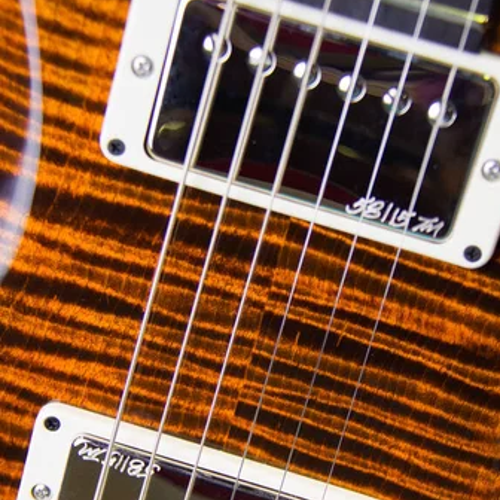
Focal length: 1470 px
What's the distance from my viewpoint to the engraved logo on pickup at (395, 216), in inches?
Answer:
12.5 inches.
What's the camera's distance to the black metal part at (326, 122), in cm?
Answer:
31.3 centimetres.
